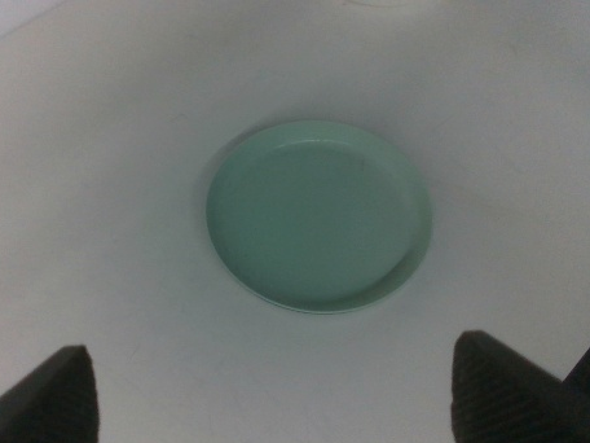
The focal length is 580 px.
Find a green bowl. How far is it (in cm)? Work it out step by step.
Position in the image: (320, 215)
Endpoints: (206, 216), (431, 216)
Apparent size = 431 − 206 = 225 px
Actual size ≈ 18.7 cm
Distance from the camera = focal length × actual size / apparent size = 580 × 18.7 / 225 = 48.2 cm
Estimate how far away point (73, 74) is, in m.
0.60
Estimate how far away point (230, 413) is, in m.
0.42
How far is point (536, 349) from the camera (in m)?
0.43
